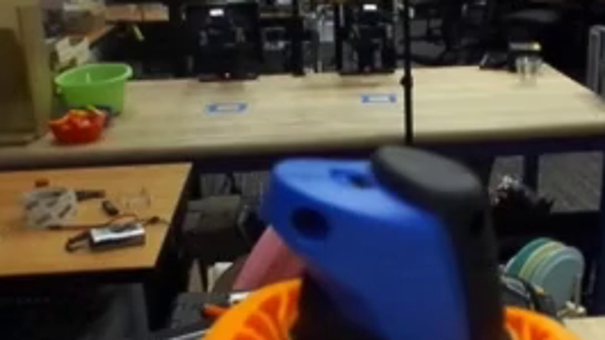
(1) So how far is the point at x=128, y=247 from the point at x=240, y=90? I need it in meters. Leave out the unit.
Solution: 0.86
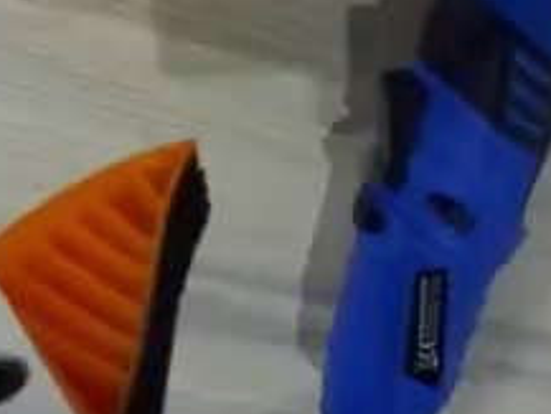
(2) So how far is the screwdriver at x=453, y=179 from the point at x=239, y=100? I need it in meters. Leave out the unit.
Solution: 0.07
